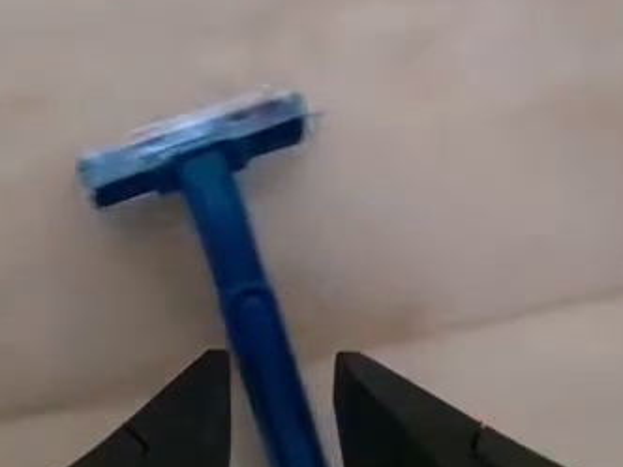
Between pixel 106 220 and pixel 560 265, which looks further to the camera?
pixel 560 265

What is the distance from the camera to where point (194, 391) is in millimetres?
84

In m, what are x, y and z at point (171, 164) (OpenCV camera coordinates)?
(-0.025, -0.012, 0.107)

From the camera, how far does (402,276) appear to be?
134mm

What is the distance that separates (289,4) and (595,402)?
0.113 metres

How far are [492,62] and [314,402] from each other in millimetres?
81

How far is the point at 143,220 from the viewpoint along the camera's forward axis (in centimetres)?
11.8

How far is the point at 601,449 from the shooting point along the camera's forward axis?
0.494 ft

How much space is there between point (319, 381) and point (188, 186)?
0.052m

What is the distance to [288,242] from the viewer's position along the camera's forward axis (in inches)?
4.97

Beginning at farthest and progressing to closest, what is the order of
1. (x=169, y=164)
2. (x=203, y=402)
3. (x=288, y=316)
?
(x=288, y=316)
(x=169, y=164)
(x=203, y=402)

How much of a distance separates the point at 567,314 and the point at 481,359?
0.023m

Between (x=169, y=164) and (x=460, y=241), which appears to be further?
(x=460, y=241)

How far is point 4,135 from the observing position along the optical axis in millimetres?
110

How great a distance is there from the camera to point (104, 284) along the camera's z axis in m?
0.116

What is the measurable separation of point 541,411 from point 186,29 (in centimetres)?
11.5

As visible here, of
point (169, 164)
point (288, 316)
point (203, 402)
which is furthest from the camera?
point (288, 316)

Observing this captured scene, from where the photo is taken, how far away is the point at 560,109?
0.463 ft

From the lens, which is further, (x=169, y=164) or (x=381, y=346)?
(x=381, y=346)

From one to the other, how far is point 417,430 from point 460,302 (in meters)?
0.067

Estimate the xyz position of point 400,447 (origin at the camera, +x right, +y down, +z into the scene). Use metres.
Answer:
(0.011, 0.026, 0.074)

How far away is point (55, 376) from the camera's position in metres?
0.115

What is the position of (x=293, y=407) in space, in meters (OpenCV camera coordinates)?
(-0.003, 0.032, 0.110)
